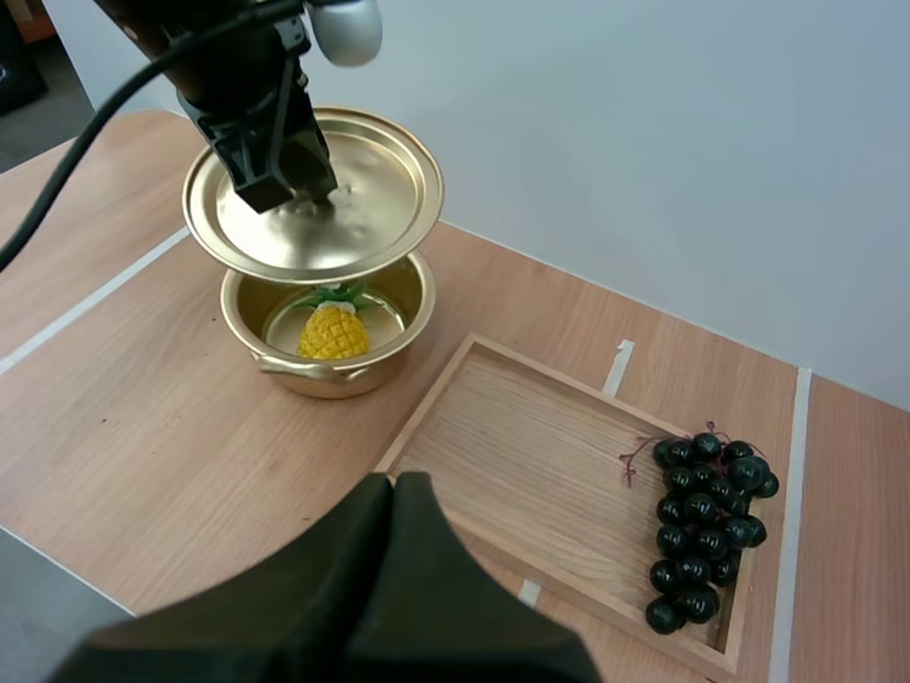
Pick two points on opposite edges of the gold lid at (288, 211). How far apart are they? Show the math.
True span ≈ 16.9 cm
Edge pixels: (201, 244), (431, 157)
Apparent span = √((431 − 201)² + (244 − 157)²) = 246 px
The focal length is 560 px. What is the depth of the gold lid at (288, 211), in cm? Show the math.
Depth = focal length × true span / apparent span = 560 × 16.9 / 246 = 38.5 cm
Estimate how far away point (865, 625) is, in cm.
38.4
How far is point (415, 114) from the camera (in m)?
0.538
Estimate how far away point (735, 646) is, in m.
0.343
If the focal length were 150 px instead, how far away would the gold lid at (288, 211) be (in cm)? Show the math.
Depth = focal length × true span / apparent span = 150 × 16.9 / 246 = 10.3 cm
